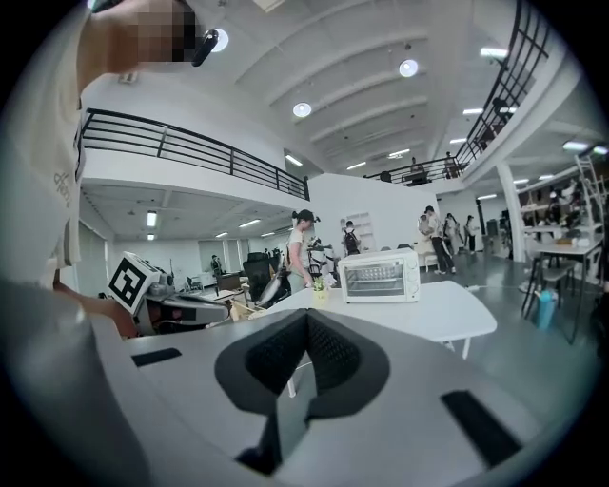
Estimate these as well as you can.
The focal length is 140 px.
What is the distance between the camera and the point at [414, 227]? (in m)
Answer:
3.413 m
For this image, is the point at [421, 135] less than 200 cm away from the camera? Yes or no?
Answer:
no
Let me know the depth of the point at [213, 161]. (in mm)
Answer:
2465 mm
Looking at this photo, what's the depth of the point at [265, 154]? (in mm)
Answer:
3853 mm
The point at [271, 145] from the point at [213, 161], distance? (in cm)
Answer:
237.5 cm
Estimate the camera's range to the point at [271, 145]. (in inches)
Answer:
162.7 in
